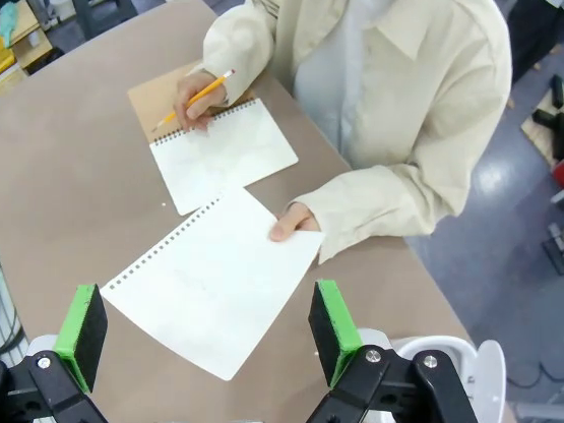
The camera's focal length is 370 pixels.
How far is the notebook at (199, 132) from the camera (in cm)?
63.5
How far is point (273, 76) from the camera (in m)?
0.652
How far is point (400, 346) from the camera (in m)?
0.368
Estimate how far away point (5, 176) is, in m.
0.604
